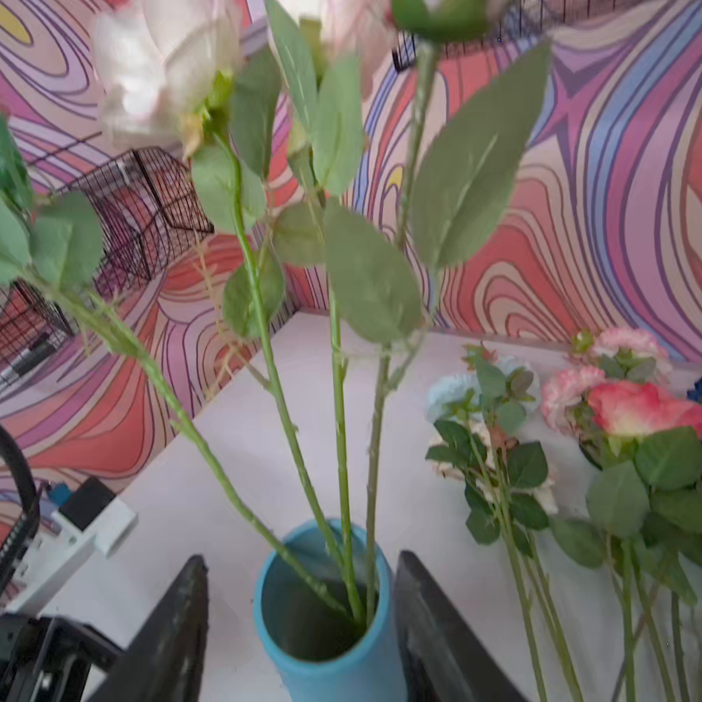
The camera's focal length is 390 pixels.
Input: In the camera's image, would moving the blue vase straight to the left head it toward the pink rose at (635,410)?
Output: No
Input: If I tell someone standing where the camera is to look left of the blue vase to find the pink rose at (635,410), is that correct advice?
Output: No
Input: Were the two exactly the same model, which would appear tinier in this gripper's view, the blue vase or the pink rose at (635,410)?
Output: The pink rose
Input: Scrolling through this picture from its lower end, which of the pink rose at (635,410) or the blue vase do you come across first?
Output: The blue vase
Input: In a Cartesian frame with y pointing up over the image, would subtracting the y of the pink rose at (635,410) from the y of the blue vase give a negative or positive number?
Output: Negative
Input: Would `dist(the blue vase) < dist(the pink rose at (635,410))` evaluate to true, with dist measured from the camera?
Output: Yes
